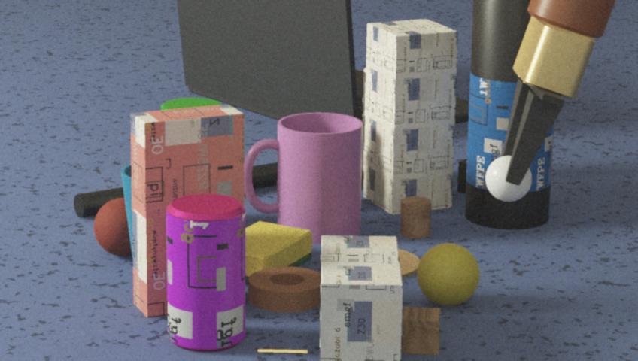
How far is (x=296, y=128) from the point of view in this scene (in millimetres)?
1820

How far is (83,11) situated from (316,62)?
86.0cm

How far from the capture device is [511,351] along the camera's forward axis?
4.952 ft

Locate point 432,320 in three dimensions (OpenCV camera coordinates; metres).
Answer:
(0.095, 0.117, 1.490)

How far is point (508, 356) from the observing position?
1499 mm

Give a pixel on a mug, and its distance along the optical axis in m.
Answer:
[314,174], 1.757 m

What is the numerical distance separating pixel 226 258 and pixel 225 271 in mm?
11

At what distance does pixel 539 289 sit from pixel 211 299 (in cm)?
34.3

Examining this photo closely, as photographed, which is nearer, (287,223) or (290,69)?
(287,223)

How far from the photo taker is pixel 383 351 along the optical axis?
1.453 m

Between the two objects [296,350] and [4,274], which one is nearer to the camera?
[296,350]

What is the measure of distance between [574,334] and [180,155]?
37.6 centimetres

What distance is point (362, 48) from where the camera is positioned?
266.4 centimetres

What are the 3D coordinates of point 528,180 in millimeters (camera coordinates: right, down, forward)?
(181, 0, 1539)

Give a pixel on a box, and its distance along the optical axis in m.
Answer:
[360,298], 1.440 m

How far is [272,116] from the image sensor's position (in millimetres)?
2252

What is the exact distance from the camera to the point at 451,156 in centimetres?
188.2

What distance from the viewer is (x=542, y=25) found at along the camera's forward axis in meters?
1.492

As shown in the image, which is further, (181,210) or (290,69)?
(290,69)
